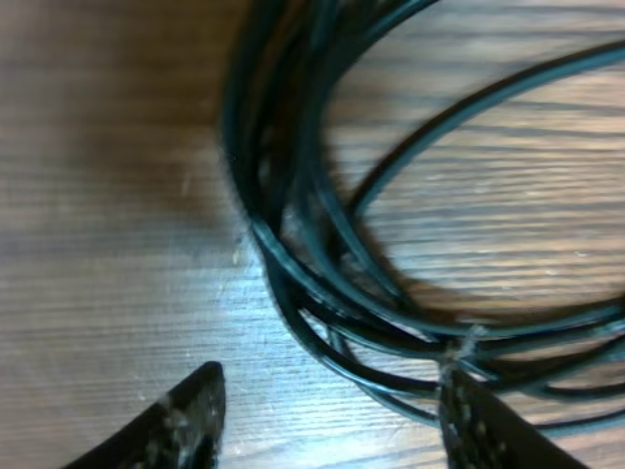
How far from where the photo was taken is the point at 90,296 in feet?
0.381

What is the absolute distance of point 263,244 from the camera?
0.346 feet

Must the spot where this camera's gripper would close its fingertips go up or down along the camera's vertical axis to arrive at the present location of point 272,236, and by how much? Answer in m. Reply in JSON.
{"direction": "up", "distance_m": 0.033}

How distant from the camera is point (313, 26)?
8.4 centimetres

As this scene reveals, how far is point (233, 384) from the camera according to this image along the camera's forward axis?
13.7 cm

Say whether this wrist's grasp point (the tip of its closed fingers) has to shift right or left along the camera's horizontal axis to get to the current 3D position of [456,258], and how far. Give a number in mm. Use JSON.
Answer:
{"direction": "right", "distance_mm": 35}

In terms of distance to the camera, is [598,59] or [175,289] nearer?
[598,59]

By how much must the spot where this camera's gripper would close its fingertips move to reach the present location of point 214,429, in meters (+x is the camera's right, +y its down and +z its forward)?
(-0.024, 0.005, -0.009)

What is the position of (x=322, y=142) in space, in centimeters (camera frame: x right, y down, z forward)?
(0.2, -2.1, 9.7)

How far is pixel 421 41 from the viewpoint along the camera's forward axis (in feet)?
0.284

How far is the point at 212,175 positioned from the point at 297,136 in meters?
0.022

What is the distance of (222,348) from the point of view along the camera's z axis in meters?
0.128

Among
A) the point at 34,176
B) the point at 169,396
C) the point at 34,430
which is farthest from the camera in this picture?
the point at 34,430

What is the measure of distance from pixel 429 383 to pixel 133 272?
9.8 centimetres

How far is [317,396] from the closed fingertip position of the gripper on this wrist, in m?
0.051

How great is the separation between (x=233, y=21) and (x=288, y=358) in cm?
9.4

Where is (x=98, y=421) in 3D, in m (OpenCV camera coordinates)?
(-0.071, 0.062, 0.143)

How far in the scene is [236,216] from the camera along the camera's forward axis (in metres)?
0.106

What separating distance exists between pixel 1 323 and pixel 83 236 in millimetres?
40

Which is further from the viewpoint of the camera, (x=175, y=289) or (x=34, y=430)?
(x=34, y=430)

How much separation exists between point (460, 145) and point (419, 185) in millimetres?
13

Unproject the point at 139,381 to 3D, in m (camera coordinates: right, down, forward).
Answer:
(-0.053, 0.046, 0.134)

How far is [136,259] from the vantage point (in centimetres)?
11.1

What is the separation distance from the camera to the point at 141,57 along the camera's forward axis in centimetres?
8.7

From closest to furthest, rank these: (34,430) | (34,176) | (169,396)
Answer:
(169,396) < (34,176) < (34,430)

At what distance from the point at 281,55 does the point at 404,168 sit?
0.038 m
